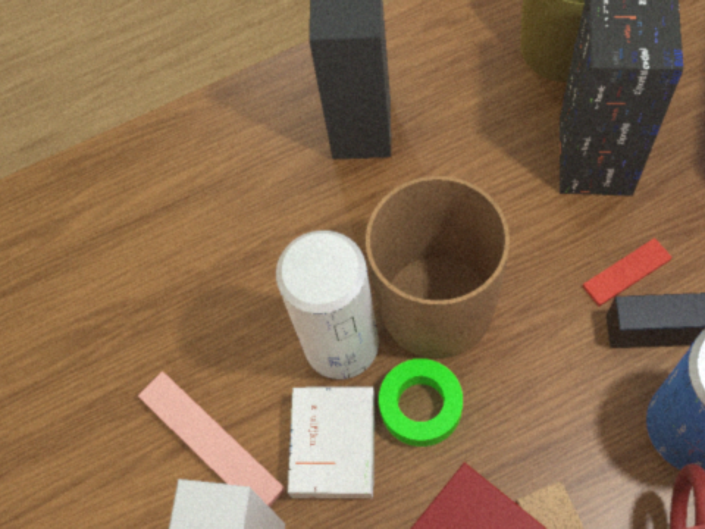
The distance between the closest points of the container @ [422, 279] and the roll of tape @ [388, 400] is 0.6cm.
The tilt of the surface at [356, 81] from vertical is 0 deg.
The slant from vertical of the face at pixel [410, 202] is 0 deg.
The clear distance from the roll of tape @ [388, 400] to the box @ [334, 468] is 0.4cm.
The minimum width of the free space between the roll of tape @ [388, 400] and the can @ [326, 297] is 1.7cm.
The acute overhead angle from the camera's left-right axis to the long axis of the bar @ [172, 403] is 43 deg.
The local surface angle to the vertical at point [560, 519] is 90 deg.
